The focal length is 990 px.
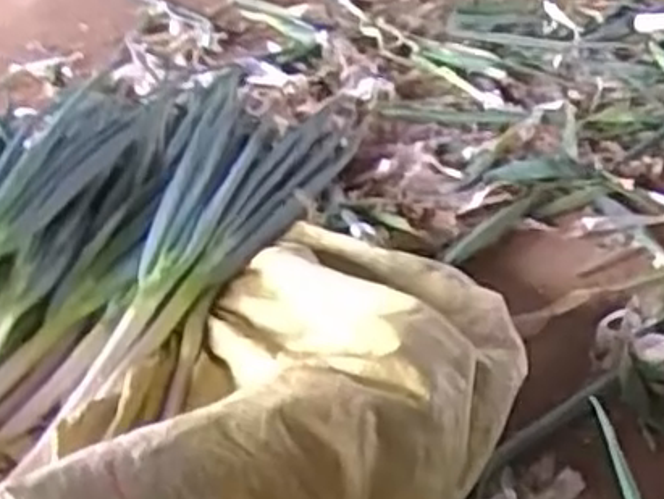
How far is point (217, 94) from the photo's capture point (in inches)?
71.37

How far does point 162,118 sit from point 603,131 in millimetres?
737

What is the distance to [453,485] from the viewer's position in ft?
2.883

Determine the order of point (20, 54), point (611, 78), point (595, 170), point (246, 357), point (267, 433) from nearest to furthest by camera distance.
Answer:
point (267, 433)
point (246, 357)
point (595, 170)
point (611, 78)
point (20, 54)

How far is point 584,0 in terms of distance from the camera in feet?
7.109

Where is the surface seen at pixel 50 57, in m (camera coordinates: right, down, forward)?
(-0.595, -0.406, 2.153)

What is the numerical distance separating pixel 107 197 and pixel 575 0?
1.210m

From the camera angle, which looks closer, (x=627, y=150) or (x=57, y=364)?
(x=57, y=364)

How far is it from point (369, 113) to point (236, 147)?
273 millimetres

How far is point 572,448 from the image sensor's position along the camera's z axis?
1.022 metres

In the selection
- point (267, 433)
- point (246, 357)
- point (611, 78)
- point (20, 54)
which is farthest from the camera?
point (20, 54)

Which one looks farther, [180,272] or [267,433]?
[180,272]

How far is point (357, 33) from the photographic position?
81.86 inches

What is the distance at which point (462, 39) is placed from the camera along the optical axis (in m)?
2.005

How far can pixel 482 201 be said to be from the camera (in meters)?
1.475

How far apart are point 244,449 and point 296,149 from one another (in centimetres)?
85.2

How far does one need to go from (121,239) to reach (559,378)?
625 millimetres

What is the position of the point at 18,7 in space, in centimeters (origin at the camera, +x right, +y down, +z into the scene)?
(-78.0, -60.2, 254.0)

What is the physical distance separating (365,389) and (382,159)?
0.747 m

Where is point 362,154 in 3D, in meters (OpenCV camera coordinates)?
(0.050, -0.155, 1.628)

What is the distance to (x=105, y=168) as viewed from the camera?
1490 millimetres

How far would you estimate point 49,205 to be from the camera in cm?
141.6

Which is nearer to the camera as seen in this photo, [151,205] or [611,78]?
[151,205]
